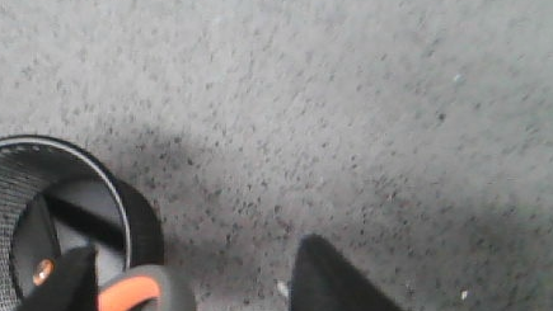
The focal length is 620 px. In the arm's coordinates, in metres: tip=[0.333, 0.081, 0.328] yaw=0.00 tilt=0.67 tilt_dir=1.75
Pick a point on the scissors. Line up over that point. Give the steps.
Scissors: at (148, 282)
Spot straight below the gripper: (257, 302)
Offset right in the image ≈ -0.019 m
Offset up in the image ≈ 0.003 m
Image right, in the arm's axes = (cos(yaw), sin(yaw)) = (cos(0.00), sin(0.00)) = (1.000, 0.000)
Image up, in the arm's axes = (-sin(yaw), cos(yaw)) = (0.000, 1.000)
Move = offset right * image right + offset up * image up = -0.019 * (1.000, 0.000) + 0.003 * (0.000, 1.000) = (-0.019, 0.003) m
Goal = tip + move = (0.333, 0.081) + (-0.019, 0.003) = (0.314, 0.084) m
Length of the move = sqrt((-0.019)^2 + 0.003^2) = 0.019 m
Already lined up (within 0.02 m)? 0.019 < 0.02, so yes
